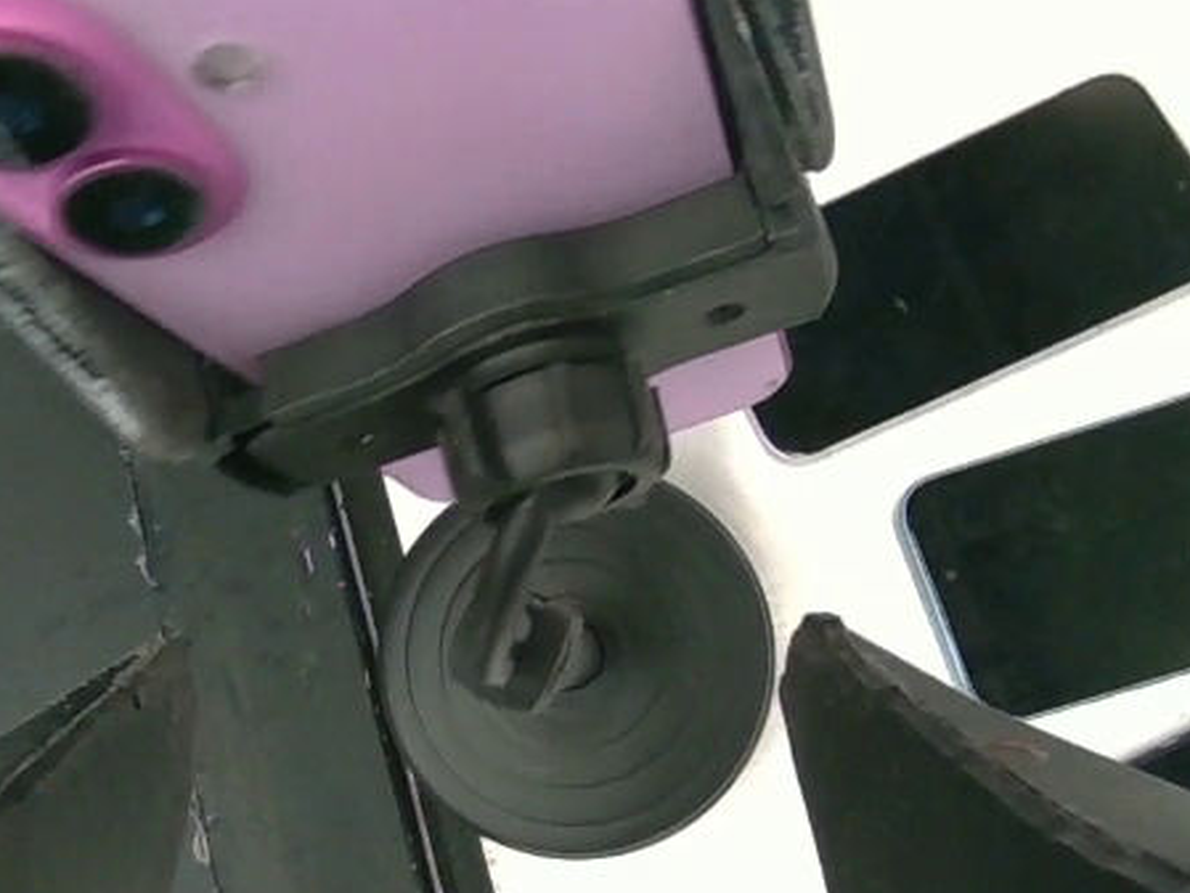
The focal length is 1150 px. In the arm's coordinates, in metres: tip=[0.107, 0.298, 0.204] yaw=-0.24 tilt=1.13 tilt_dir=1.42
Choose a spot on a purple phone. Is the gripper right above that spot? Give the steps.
Purple phone: at (287, 75)
Where the gripper would land: (497, 648)
Offset right in the image ≈ -0.008 m
Offset up in the image ≈ 0.045 m
Image right, in the arm's axes = (cos(yaw), sin(yaw)) = (cos(-0.24), sin(-0.24)) = (0.971, -0.238)
Image up, in the arm's axes = (-sin(yaw), cos(yaw)) = (0.238, 0.971)
Move = offset right × image right + offset up × image up = -0.008 × (0.971, -0.238) + 0.045 × (0.238, 0.971) = (0.003, 0.046) m
Target = tip + move = (0.107, 0.298) + (0.003, 0.046) = (0.110, 0.344) m
Distance to move = √(0.003² + 0.046²) = 0.046 m
Lined up (within 0.02 m)? 0.046 ≥ 0.02, so no
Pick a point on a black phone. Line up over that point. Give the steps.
Black phone: at (1058, 221)
Where the gripper would land: (497, 648)
Offset right in the image ≈ 0.134 m
Offset up in the image ≈ 0.144 m
Image right, in the arm's axes = (cos(yaw), sin(yaw)) = (cos(-0.24), sin(-0.24)) = (0.971, -0.238)
Image up, in the arm's axes = (-sin(yaw), cos(yaw)) = (0.238, 0.971)
Move = offset right × image right + offset up × image up = 0.134 × (0.971, -0.238) + 0.144 × (0.238, 0.971) = (0.164, 0.108) m
Target = tip + move = (0.107, 0.298) + (0.164, 0.108) = (0.271, 0.406) m
Distance to move = √(0.164² + 0.108²) = 0.196 m
Lined up to begin with (within 0.02 m)? 0.196 ≥ 0.02, so no
